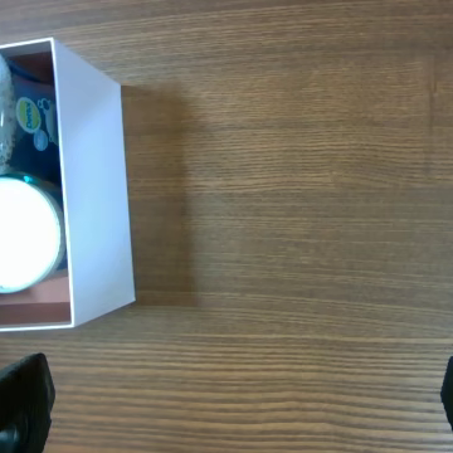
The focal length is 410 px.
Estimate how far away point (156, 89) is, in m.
0.350
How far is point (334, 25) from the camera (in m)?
0.328
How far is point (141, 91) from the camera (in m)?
0.352
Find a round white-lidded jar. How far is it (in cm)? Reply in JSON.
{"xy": [8, 239], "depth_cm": 28.4}
